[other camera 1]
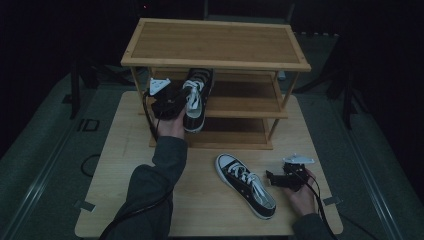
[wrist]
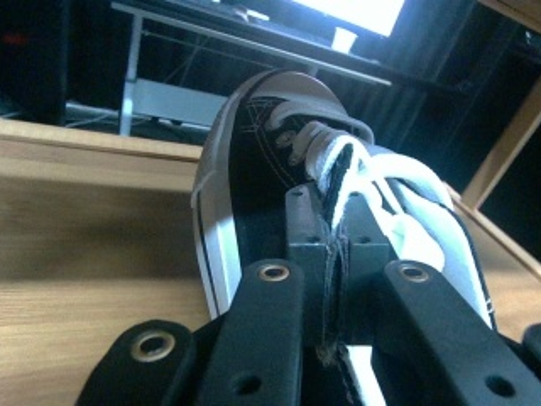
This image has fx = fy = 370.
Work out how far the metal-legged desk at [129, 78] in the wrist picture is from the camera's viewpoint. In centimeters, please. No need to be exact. 145
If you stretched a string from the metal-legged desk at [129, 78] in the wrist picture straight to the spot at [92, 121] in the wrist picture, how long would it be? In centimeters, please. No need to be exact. 43
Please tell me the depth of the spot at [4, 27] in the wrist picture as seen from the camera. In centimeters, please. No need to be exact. 149
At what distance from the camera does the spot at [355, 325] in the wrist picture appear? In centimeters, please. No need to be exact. 8
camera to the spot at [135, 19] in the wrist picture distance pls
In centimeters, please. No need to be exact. 134
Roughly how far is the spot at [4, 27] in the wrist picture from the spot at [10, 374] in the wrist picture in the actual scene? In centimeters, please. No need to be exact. 183
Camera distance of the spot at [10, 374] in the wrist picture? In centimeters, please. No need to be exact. 13
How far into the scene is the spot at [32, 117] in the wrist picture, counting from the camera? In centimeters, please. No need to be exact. 157
